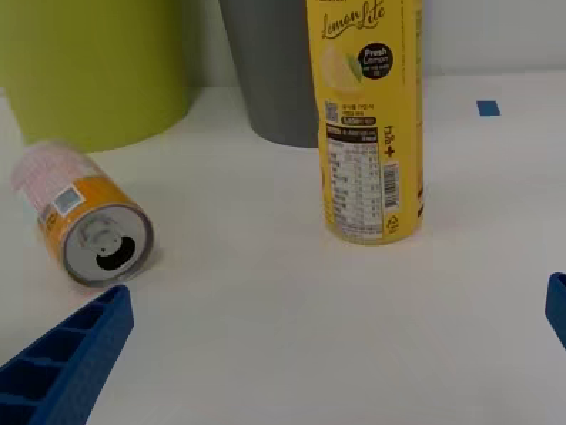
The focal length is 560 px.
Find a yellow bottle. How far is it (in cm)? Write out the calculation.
Pixel: (367, 91)
Edge pixels: (310, 59), (421, 59)
Size in pixels = 421 - 310 = 111 px
True size ≈ 6.1 cm
Depth = focal length · true size / size in pixels = 560 · 6.1 / 111 = 30.8 cm
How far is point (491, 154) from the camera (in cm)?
44.5
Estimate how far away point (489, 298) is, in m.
0.29
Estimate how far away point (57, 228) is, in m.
0.31
